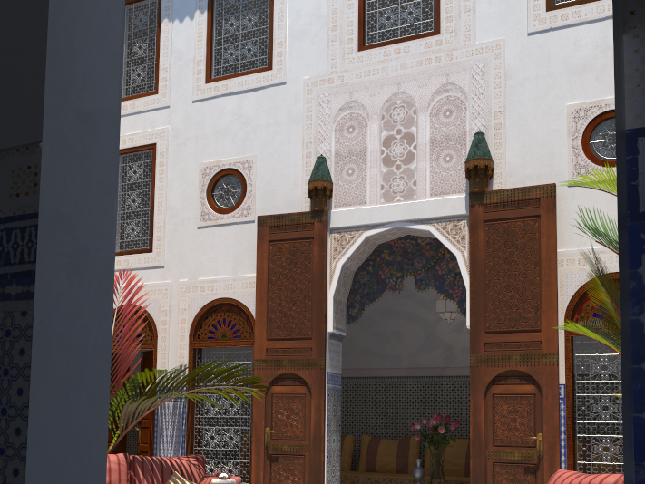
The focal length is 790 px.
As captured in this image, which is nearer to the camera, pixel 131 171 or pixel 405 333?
pixel 131 171

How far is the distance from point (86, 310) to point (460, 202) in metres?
4.93

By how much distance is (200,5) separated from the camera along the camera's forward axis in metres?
7.13

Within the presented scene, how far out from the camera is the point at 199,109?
6913 mm

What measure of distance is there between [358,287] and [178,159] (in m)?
1.97

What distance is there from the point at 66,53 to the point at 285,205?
533 cm

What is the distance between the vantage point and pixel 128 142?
7.16m

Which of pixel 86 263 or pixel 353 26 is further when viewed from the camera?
pixel 353 26

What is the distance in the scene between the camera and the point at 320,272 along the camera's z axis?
6.03 m

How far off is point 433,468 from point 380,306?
230 centimetres

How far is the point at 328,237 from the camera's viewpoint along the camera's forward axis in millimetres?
6137

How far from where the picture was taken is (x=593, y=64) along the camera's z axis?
563cm

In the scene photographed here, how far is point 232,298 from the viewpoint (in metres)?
6.38

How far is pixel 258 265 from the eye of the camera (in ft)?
20.4

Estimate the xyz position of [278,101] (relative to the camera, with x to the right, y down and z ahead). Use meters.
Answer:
(-0.37, -1.12, 6.60)

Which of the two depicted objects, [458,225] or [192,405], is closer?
[458,225]

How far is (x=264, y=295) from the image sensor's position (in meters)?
6.15

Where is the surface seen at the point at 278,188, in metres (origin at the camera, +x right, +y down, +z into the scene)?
(-0.35, -0.42, 6.43)

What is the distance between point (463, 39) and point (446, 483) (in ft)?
12.2

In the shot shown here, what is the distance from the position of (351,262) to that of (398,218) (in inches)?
19.8

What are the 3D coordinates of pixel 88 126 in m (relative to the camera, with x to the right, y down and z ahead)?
(-0.31, -0.15, 1.07)

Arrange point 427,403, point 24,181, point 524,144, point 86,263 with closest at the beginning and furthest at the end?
point 86,263
point 24,181
point 524,144
point 427,403

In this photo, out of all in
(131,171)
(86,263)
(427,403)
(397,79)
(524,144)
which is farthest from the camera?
(427,403)
